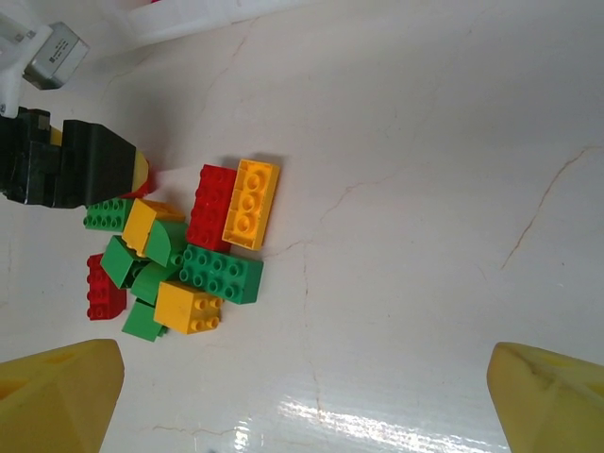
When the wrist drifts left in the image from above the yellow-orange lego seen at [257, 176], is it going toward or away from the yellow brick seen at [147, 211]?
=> toward
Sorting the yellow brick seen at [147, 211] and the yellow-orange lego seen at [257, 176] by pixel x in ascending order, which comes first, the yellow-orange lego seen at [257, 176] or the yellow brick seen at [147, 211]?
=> the yellow brick
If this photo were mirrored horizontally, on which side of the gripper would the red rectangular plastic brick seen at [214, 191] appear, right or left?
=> right
